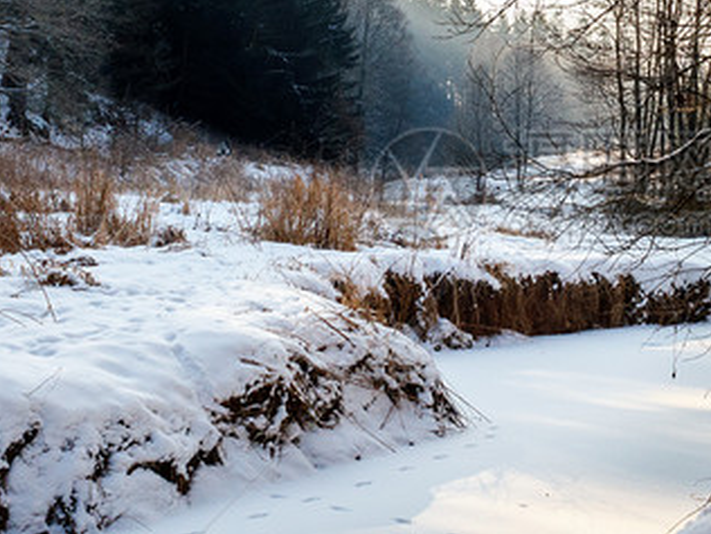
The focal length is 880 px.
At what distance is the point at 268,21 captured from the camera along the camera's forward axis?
27176 millimetres

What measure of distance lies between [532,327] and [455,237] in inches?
78.9

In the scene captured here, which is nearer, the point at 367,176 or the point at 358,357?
the point at 358,357

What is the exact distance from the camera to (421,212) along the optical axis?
10791 millimetres

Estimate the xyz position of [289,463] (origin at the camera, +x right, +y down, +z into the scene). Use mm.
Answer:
(-244, 820, 3995)

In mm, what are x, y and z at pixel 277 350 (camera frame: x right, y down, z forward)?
(-320, 371, 4300)

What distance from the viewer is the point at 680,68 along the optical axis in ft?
11.2

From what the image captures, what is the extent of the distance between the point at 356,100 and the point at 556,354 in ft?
88.4

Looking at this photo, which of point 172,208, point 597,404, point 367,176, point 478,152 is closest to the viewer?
point 478,152

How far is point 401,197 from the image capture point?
39.6ft

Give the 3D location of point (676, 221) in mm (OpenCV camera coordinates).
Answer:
(1353, -185, 3543)

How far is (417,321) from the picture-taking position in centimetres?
715

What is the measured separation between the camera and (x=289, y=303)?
506cm

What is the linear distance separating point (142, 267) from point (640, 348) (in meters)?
3.97

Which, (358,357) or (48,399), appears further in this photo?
(358,357)

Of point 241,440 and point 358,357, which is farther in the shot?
point 358,357

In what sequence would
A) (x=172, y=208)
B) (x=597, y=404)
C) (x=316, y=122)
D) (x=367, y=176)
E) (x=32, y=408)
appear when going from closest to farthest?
1. (x=32, y=408)
2. (x=597, y=404)
3. (x=172, y=208)
4. (x=367, y=176)
5. (x=316, y=122)

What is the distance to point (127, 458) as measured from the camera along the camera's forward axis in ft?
11.4

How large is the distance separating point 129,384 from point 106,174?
4779 millimetres

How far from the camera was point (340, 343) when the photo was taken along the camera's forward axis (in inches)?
187

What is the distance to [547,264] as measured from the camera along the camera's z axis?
8.23 m

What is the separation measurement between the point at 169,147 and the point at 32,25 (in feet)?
12.3

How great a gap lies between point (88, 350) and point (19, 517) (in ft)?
2.81
